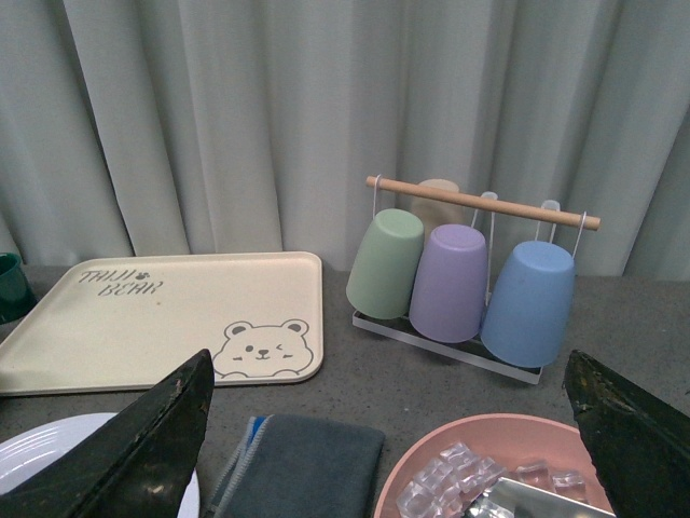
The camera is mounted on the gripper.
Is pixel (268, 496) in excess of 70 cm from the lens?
no
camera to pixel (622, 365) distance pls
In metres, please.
roughly 0.49 m
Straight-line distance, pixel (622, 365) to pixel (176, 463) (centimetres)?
roughly 55 cm
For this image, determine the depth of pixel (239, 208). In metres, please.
roughly 0.63 m
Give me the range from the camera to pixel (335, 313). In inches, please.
roughly 23 in
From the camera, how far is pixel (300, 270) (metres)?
roughly 0.66 m
